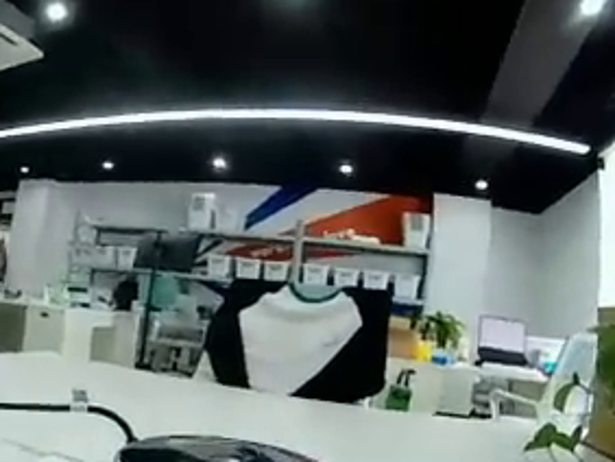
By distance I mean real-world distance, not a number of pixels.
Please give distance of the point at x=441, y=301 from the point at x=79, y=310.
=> 11.5 feet
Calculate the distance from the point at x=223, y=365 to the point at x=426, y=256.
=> 13.3 feet
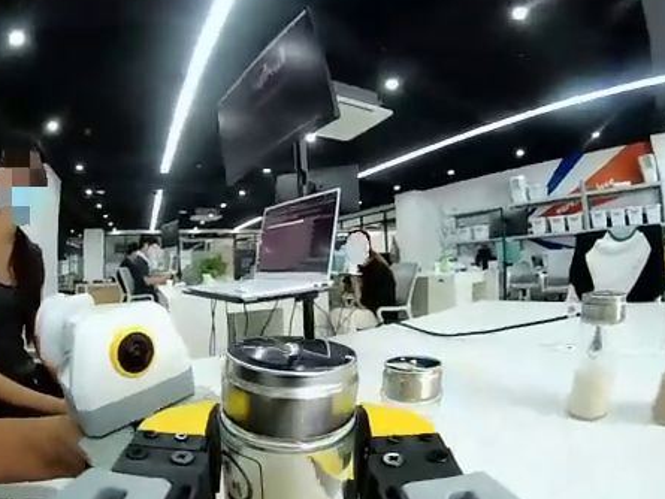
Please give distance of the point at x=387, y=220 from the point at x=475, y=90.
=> 10.3 feet
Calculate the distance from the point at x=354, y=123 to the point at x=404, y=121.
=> 4.1 feet
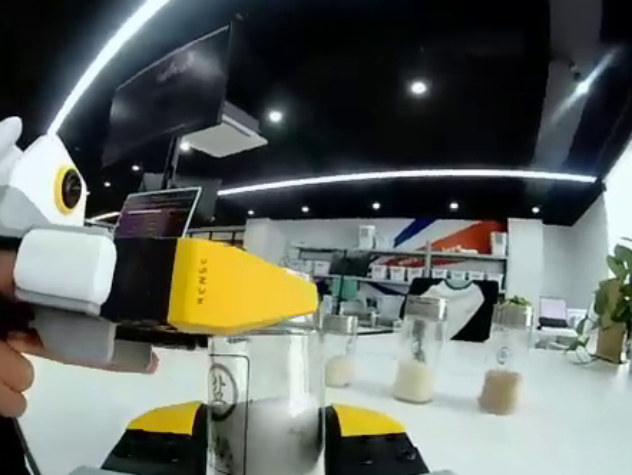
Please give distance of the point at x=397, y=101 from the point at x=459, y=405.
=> 11.1 feet
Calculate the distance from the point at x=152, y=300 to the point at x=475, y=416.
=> 1.1 feet
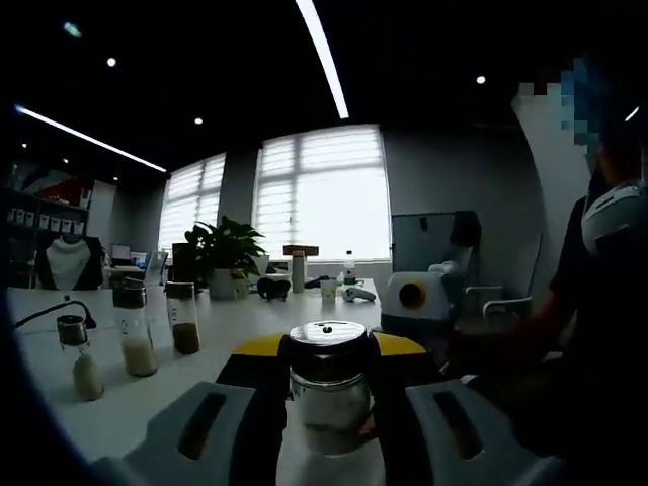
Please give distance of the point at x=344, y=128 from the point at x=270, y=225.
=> 5.3 feet
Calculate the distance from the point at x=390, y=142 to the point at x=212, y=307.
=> 8.2 feet
